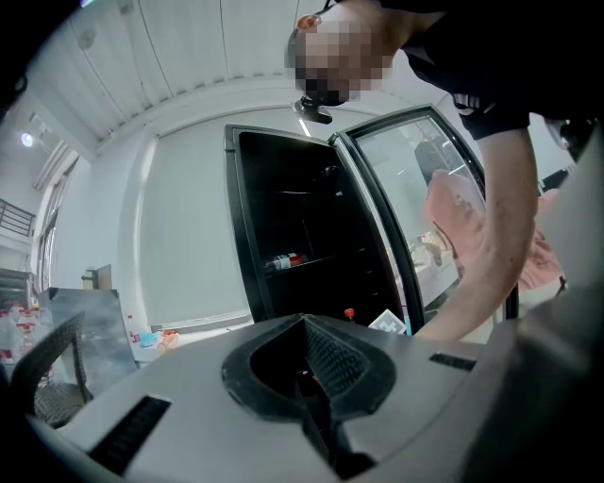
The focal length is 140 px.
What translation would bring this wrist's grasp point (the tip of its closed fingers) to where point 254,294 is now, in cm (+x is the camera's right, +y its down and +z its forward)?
(-7.8, 2.6, 9.0)

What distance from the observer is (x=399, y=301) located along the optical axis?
34.2cm

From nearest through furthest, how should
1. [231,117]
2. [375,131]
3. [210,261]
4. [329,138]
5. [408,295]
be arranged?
1. [408,295]
2. [375,131]
3. [329,138]
4. [210,261]
5. [231,117]

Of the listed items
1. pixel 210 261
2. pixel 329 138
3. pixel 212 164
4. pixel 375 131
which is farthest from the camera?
pixel 212 164

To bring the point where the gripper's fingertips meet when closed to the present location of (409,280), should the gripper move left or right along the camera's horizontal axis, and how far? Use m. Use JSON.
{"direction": "right", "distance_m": 0.269}

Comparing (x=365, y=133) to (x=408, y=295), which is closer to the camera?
(x=408, y=295)

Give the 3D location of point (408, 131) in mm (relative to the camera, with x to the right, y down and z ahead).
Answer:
(345, -358, 324)

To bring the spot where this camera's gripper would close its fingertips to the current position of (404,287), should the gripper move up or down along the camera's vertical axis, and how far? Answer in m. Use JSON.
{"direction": "down", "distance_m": 0.066}

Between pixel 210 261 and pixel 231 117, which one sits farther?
pixel 231 117

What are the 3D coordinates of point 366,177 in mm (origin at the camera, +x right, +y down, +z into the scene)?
(195, -193, 383)

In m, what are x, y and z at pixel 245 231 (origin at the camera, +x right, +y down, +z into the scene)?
(-0.091, -0.017, 0.223)

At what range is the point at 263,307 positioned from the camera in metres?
0.198

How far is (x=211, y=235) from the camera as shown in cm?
97.3

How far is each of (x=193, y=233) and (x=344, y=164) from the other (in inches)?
44.46

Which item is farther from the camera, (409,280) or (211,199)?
(211,199)

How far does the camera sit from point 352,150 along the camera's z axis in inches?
15.57

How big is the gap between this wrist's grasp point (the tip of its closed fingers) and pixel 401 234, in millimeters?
352

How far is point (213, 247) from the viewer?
954 mm

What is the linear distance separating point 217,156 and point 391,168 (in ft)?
4.818

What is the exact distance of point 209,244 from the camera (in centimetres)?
95.3

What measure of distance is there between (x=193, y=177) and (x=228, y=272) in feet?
3.095

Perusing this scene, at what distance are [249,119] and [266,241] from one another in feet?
5.617

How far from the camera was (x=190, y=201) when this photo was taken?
1.004 metres

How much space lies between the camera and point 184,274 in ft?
2.839

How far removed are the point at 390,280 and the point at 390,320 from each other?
12.0 centimetres

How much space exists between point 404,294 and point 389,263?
95 mm

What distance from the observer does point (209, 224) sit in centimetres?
99.1
